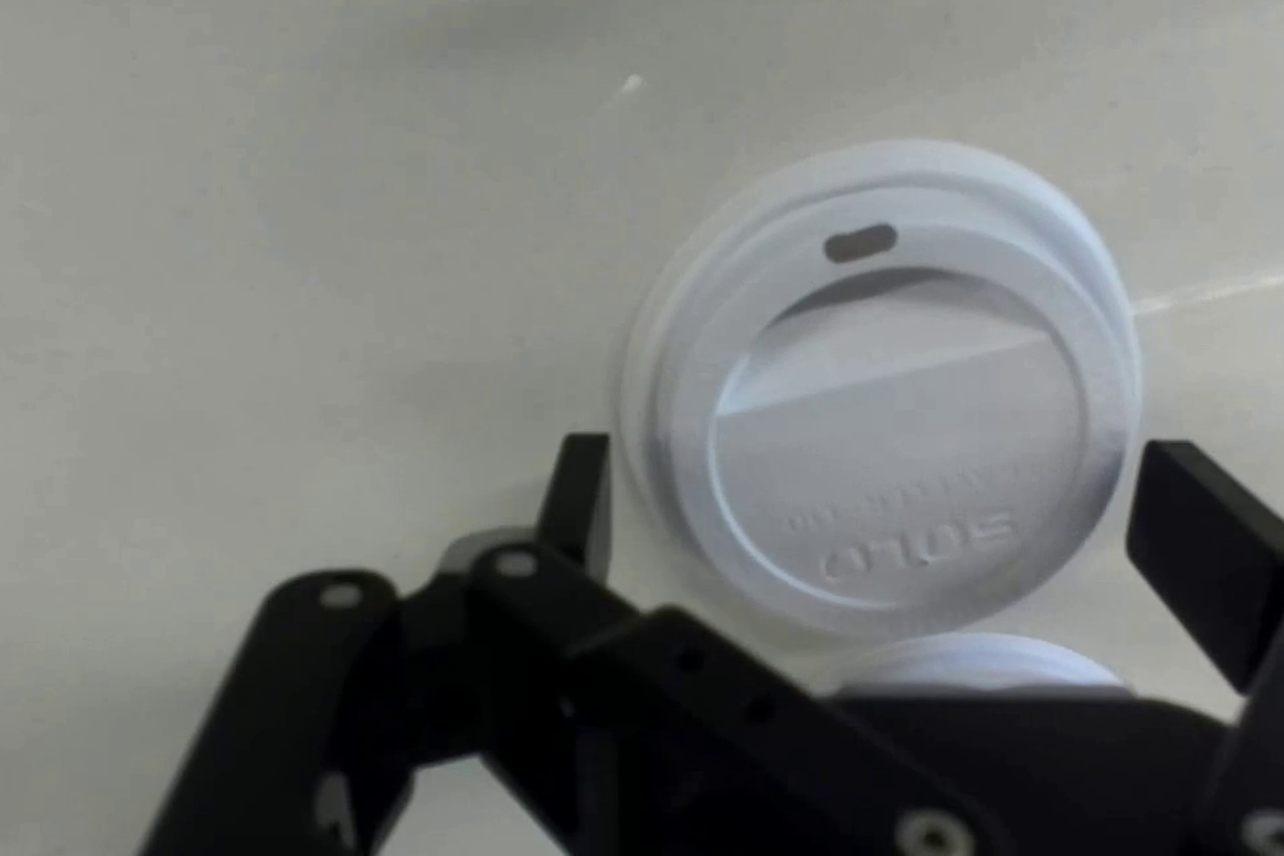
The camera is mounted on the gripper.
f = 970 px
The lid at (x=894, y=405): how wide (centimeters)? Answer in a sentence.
The breadth of the lid at (x=894, y=405) is about 8.9 cm.
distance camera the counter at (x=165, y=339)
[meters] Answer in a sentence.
Looking through the camera, the counter at (x=165, y=339) is about 0.173 m away.
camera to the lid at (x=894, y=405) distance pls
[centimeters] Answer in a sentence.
The lid at (x=894, y=405) is at a depth of 16.4 cm.
